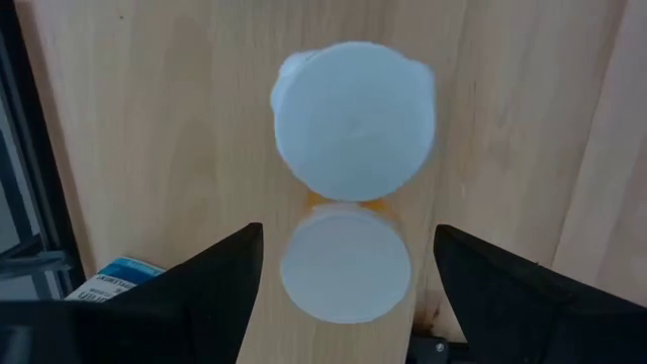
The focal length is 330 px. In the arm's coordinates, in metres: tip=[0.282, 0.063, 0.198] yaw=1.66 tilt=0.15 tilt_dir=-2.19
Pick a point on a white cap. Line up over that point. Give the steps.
White cap: at (345, 263)
Where the gripper would land: (355, 241)
Offset right in the image ~ -0.004 m
Offset up in the image ~ -0.006 m
Image right, in the arm's axes = (cos(yaw), sin(yaw)) = (cos(1.66), sin(1.66)) = (-0.089, 0.996)
Image up, in the arm's axes = (-sin(yaw), cos(yaw)) = (-0.996, -0.089)
Move = offset right * image right + offset up * image up = -0.004 * (-0.089, 0.996) + (-0.006) * (-0.996, -0.089) = (0.006, -0.003) m
New position = tip + move = (0.282, 0.063) + (0.006, -0.003) = (0.288, 0.060) m
Distance to move = sqrt(0.006**2 + (-0.003)**2) = 0.007 m
Lined up already (within 0.02 m)? 0.007 < 0.02, so yes
